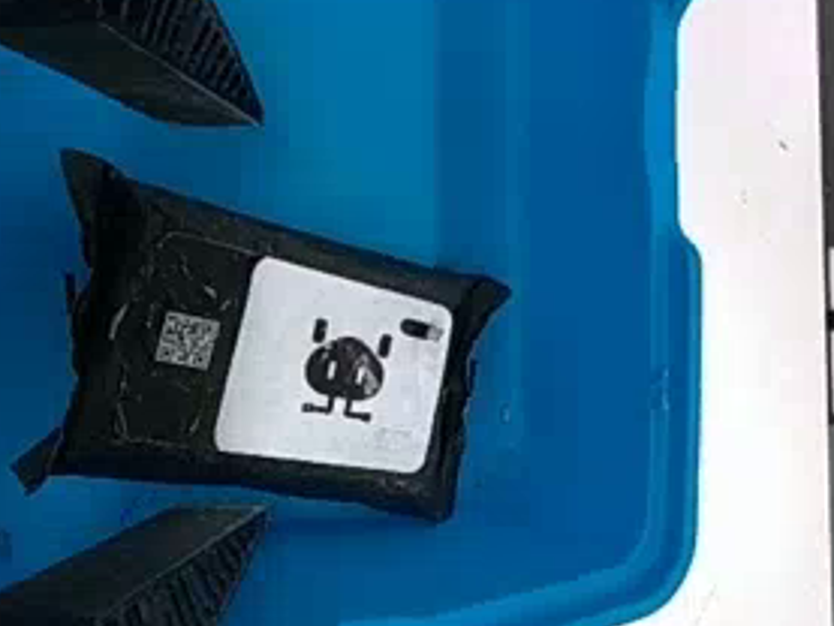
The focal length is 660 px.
Of the white sticker located at (332, 395) and the blue plastic bin, the shallower in depth is the white sticker.
The estimated width of the white sticker located at (332, 395) is 7 cm.
